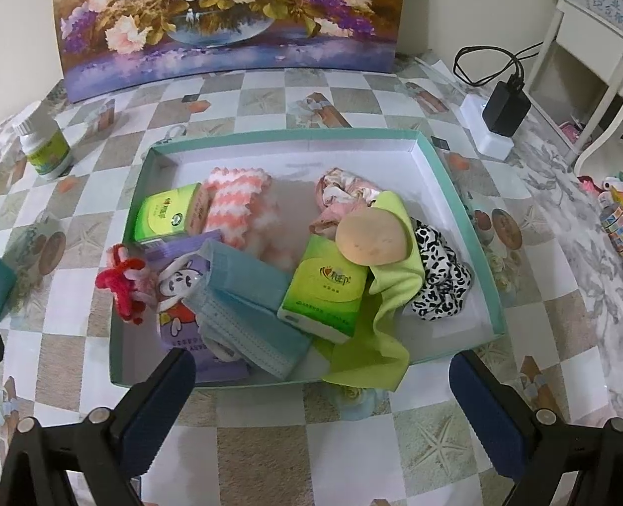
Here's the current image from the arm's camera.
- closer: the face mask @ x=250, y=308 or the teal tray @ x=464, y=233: the face mask
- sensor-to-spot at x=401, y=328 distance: 22.5 cm
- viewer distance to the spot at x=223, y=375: 19.0 cm
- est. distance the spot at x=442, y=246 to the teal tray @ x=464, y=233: 5.4 cm
